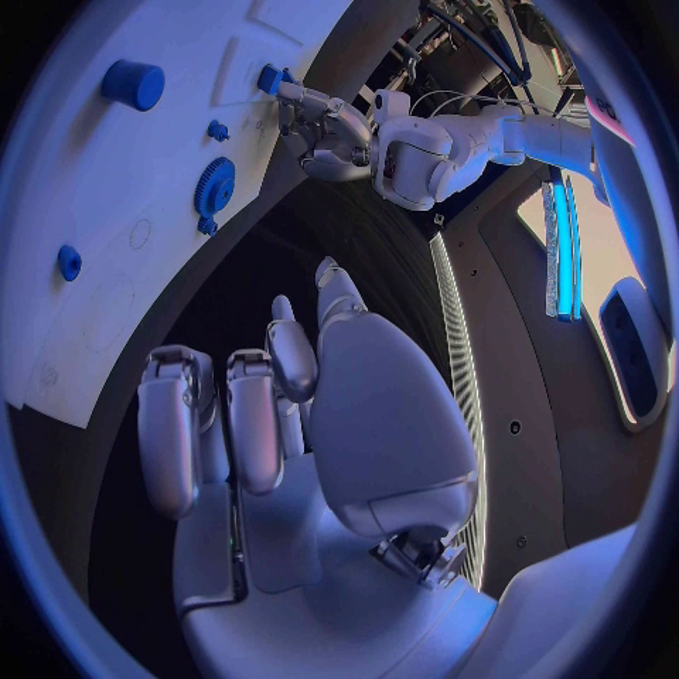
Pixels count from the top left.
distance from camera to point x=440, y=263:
2.3 m
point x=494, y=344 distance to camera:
1.3 m
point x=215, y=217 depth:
0.2 m
